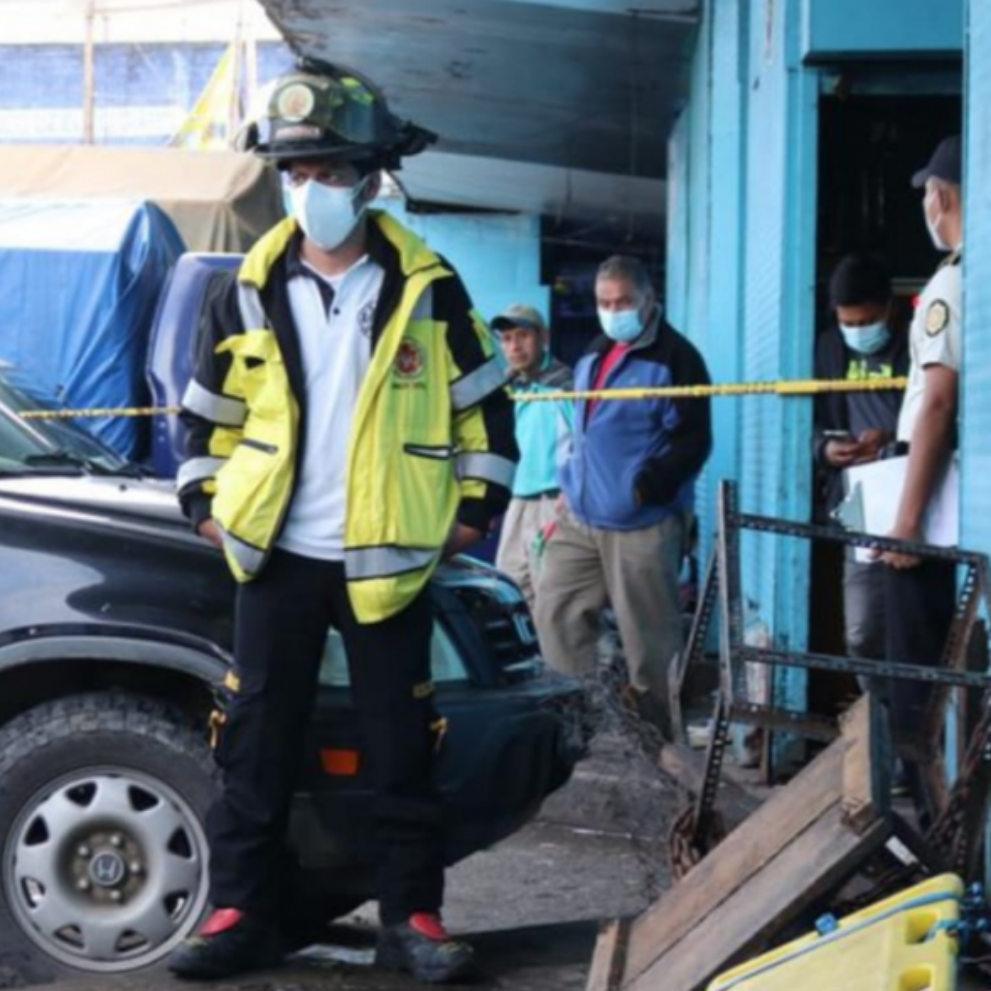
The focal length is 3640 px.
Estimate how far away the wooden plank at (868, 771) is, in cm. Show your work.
Edge pixels: (864, 694), (864, 829)
True size ~ 26.4 cm
Size in the image = 829 - 694 = 135 px
Distance from the camera = focal length * true size / size in the image = 3640 * 26.4 / 135 = 711.8 cm
